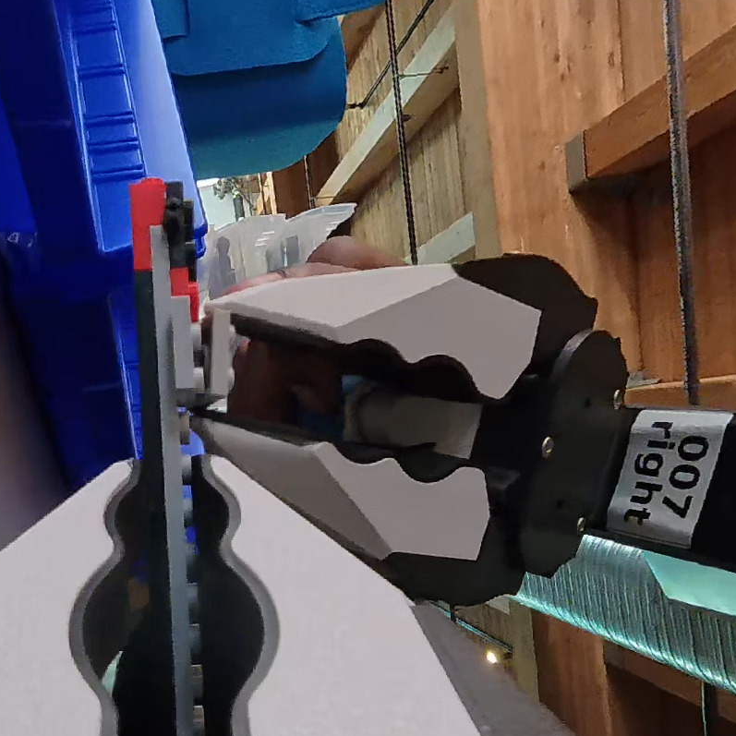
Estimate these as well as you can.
Would pixel (632, 377) be farther from the viewpoint than pixel (273, 507)?
Answer: yep
Can you estimate how far pixel (273, 507) is from pixel (256, 626)? Roughly is fine.
Answer: 1 inch
distance camera pixel (110, 589)
Roughly is fine.
Answer: 4 inches
Looking at this photo, what's the depth of pixel (200, 577)? Roughly is fine.
Answer: 5 inches
What's the camera depth reading for pixel (174, 588)? Roughly is fine.
Answer: 5 inches
depth from camera for pixel (81, 372)
Roughly is fine.
Answer: 16 inches
